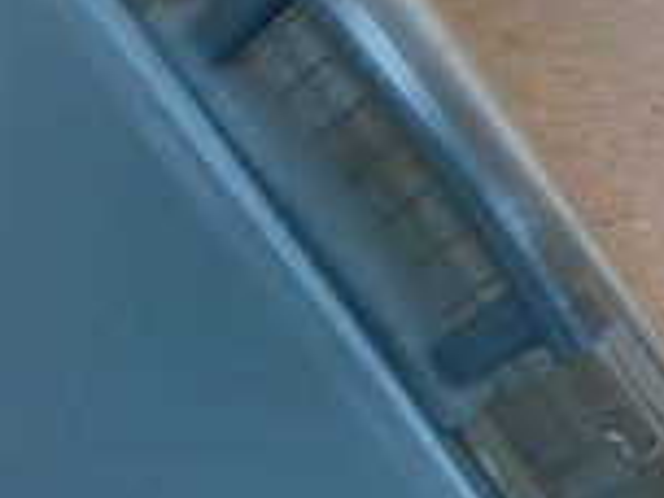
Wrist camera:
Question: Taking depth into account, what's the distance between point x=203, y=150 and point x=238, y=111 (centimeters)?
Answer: 1.7 centimeters

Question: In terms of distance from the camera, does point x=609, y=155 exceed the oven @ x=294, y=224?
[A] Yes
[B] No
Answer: [A]

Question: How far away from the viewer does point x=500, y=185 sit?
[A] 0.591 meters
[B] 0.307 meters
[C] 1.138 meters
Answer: [B]

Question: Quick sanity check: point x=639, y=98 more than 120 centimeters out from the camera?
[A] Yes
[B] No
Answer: [B]

